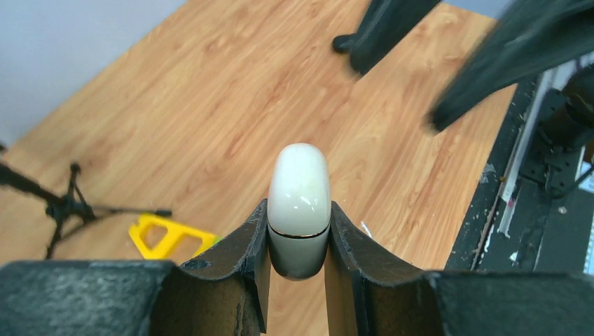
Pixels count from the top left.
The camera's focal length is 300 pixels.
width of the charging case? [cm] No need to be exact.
2 cm
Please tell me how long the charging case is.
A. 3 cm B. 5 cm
B
